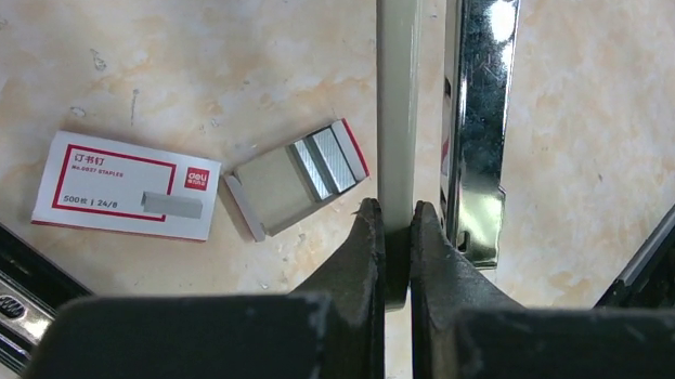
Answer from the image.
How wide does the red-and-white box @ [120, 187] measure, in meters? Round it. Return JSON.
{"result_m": 0.04}
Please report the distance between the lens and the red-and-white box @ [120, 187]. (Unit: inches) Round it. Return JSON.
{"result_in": 8}
